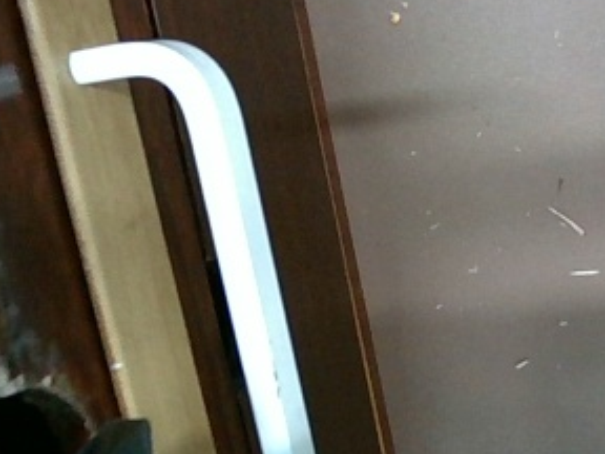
What's the z-distance of the pale brass-coloured backing strip at (112,261) from the camera? Round it.
18 centimetres
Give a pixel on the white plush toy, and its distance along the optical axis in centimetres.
I can't find the white plush toy in this picture.
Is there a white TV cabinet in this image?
no
